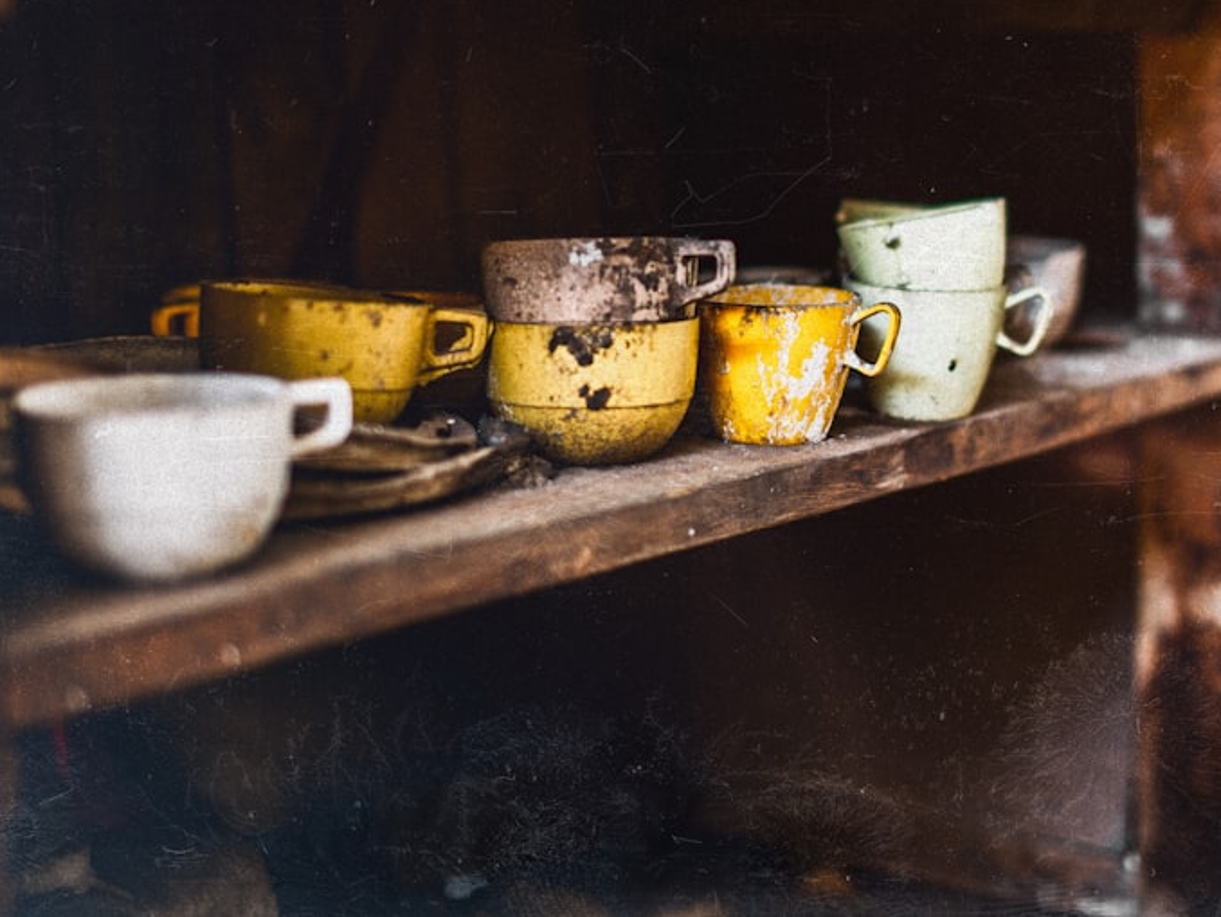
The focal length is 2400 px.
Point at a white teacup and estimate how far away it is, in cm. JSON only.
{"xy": [168, 463], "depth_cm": 87.2}
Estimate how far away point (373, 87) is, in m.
1.391
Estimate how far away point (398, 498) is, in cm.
97.2
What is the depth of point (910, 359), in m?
1.184
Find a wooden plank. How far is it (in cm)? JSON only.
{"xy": [568, 526], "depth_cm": 98.1}
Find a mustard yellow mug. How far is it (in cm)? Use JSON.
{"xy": [334, 337], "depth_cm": 100.8}
